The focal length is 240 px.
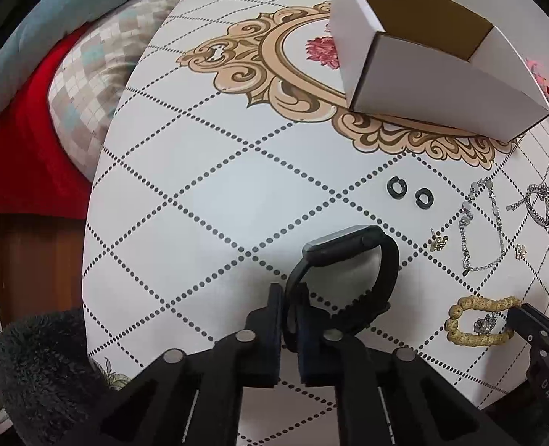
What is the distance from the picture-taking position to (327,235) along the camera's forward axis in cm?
13.0

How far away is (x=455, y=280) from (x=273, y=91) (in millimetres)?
187

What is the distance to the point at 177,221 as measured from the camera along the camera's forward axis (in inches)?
5.53

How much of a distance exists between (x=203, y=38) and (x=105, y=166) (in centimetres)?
15.3

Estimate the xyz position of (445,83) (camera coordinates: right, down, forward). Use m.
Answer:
(0.103, -0.087, 0.096)

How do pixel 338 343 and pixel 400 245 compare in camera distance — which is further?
pixel 400 245

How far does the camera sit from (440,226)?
0.13 metres

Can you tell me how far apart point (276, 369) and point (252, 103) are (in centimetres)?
15.9

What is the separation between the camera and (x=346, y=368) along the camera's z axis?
0.06 metres

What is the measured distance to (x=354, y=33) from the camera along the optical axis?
4.04 inches

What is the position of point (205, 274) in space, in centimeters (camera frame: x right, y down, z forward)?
(-4.1, 3.0, 13.4)

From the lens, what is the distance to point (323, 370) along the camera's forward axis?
64mm

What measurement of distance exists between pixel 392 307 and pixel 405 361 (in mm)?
72

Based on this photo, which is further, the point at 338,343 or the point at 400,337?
the point at 400,337

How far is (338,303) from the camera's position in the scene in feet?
0.41

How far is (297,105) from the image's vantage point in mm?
149

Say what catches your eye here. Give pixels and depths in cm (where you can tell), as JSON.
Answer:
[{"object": "black smartwatch", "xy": [345, 247], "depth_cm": 10.1}, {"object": "round table", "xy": [207, 197], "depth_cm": 14.2}, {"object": "red cloth", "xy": [24, 140]}, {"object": "open white cardboard box", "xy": [432, 64], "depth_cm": 8.5}]

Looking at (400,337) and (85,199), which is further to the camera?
(85,199)
